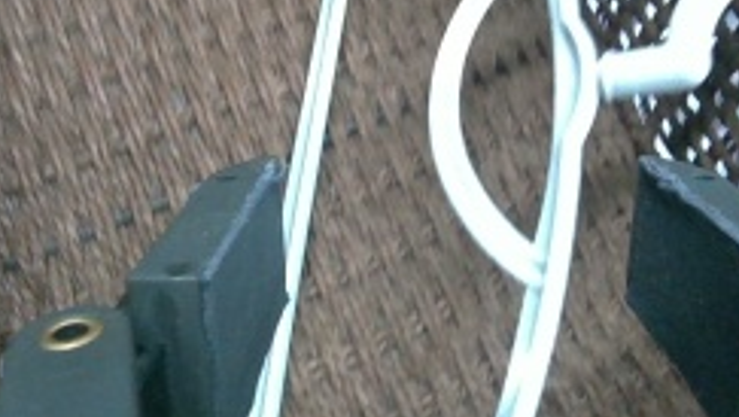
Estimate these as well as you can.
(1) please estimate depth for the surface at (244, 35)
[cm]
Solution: 24.8cm
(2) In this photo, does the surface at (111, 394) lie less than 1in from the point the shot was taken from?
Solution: no
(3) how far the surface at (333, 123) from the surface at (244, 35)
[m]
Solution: 0.048m
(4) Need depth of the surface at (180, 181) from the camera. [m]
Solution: 0.229m
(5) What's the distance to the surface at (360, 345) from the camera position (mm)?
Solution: 226mm
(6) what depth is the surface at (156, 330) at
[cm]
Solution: 7.1cm
